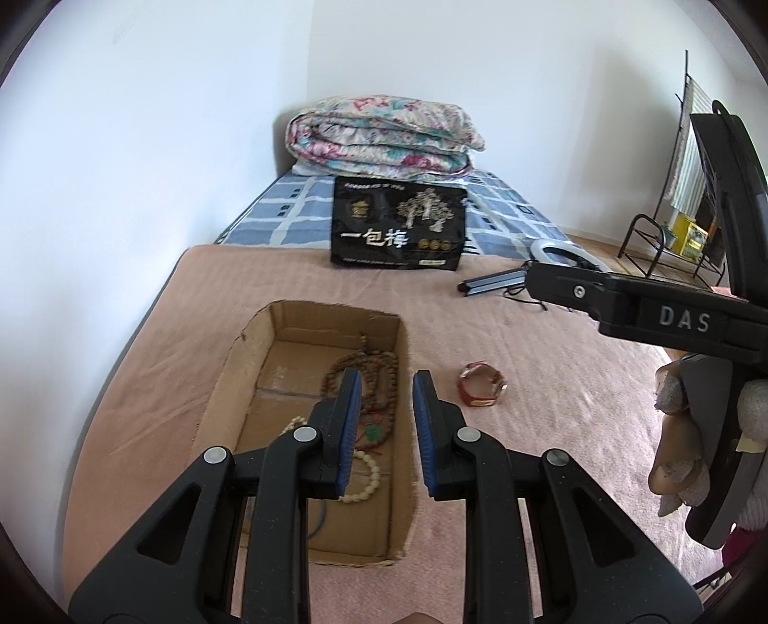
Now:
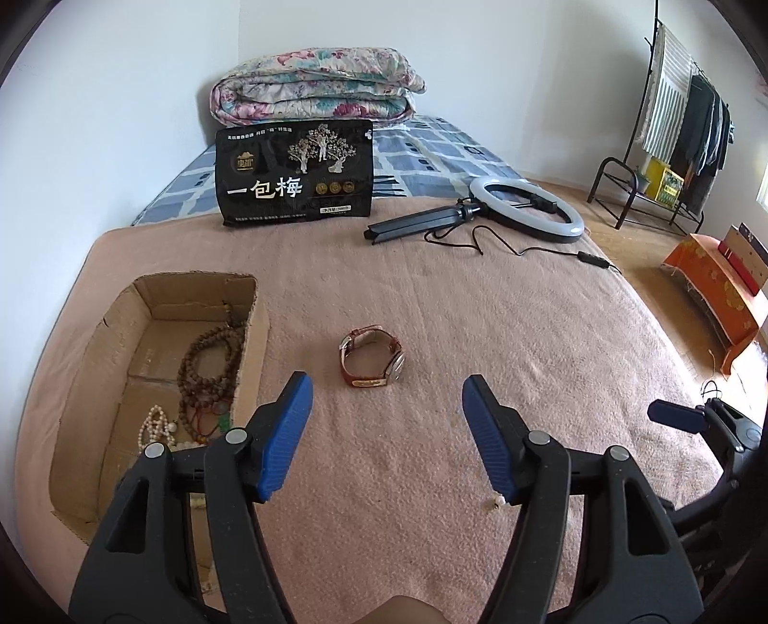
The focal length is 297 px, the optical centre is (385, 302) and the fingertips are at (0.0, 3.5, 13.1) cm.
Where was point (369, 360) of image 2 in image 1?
[478, 387]
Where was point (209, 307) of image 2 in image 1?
[343, 336]
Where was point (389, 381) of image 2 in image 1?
[495, 402]
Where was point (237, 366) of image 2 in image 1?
[385, 386]
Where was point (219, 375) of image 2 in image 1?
[366, 393]
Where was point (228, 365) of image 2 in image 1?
[372, 385]
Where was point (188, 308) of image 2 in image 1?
[321, 334]
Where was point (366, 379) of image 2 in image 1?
[483, 399]
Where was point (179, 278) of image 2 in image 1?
[323, 308]
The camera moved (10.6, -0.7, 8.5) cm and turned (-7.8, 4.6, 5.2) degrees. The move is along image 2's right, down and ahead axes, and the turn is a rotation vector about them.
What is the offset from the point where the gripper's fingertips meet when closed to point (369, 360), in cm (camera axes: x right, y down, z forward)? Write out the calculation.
Same point in image 1: (478, 387)
Lens distortion: too large to triangulate
Estimated depth ~ 27.1 cm
Right of the camera = (x - centre x) * depth / focal length = (369 - 385) * 27.1 / 297 = -1.5 cm
Down from the camera = (y - centre y) * depth / focal length = (360 - 302) * 27.1 / 297 = 5.3 cm
Offset = (right, down, depth) - fingertips = (-1.5, 5.3, 27.1) - (0.0, 3.5, 13.1) = (-1.5, 1.8, 14.0) cm
Would the fingertips close on that exact spot? no
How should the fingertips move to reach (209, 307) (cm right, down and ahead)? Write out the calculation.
Same point in image 1: (343, 336)
Lens distortion: too large to triangulate
Estimated depth ~ 26.9 cm
Right of the camera ~ -18.3 cm
Down from the camera ~ 0.6 cm
Offset = (right, down, depth) - fingertips = (-18.3, 0.6, 26.9) - (0.0, 3.5, 13.1) = (-18.3, -2.9, 13.8) cm
Would the fingertips close on that exact spot? no
